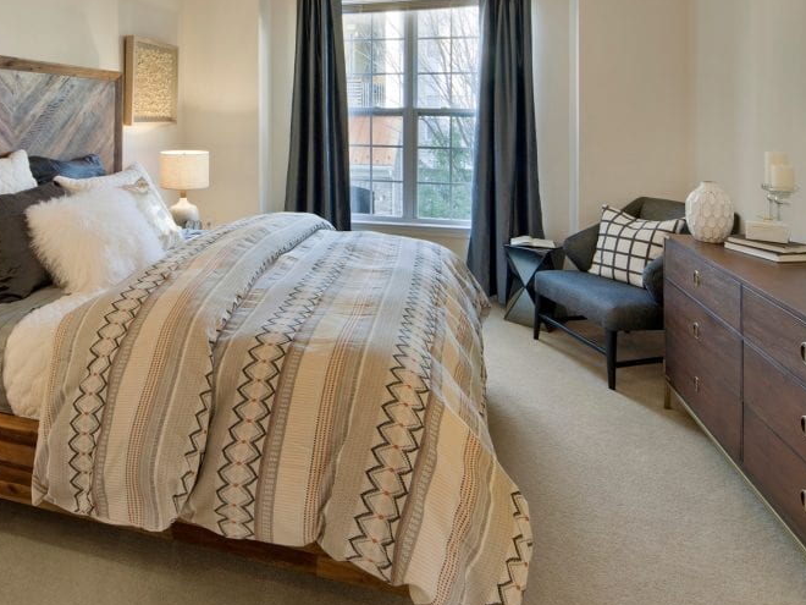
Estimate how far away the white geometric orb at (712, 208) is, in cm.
276.4
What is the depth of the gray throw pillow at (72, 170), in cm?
311.7
